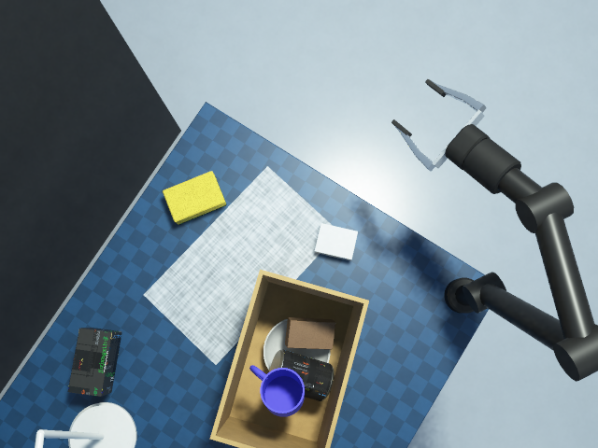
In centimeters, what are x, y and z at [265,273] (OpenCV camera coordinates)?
(-5.8, 8.8, 111.4)

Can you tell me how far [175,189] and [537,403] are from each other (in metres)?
1.280

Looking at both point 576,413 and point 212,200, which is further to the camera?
point 576,413

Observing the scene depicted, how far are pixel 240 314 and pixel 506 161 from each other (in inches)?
25.23

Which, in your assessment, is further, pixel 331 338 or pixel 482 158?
pixel 331 338

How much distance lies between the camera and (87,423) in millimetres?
1272

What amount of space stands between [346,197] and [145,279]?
461 mm

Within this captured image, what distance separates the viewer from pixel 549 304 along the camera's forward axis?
6.336 ft

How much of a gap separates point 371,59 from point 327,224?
0.918 meters

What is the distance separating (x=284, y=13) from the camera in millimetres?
2074

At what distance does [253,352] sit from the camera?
1306mm

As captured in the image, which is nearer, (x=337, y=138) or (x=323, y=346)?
(x=323, y=346)

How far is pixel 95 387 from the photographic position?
4.033 ft

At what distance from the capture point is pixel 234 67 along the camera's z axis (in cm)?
204.6

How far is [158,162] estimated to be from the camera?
199.1 centimetres

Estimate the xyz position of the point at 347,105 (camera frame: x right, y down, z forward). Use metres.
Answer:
(0.154, -0.379, 2.026)

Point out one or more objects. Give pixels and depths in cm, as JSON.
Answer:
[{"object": "mug", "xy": [280, 390], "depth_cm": 115.5}, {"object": "sponge", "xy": [194, 198], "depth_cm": 131.8}]

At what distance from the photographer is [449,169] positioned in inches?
78.54
